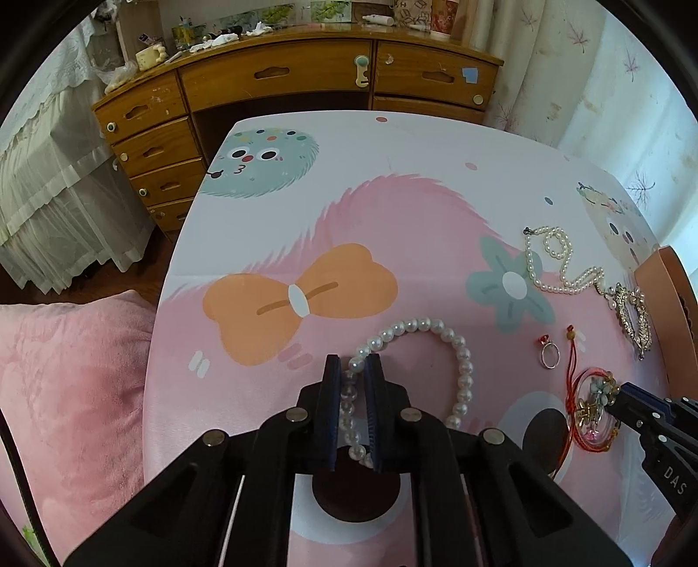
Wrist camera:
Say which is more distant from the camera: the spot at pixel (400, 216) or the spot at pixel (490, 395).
The spot at pixel (400, 216).
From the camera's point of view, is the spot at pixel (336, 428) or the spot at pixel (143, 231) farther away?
The spot at pixel (143, 231).
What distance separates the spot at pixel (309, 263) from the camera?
6.2 inches.
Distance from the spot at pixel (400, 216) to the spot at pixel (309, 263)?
2.8 inches.
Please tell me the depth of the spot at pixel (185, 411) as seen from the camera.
4.5 inches.
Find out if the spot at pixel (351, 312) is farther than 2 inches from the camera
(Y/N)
Y.
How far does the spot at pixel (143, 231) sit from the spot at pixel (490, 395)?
48.4 inches.
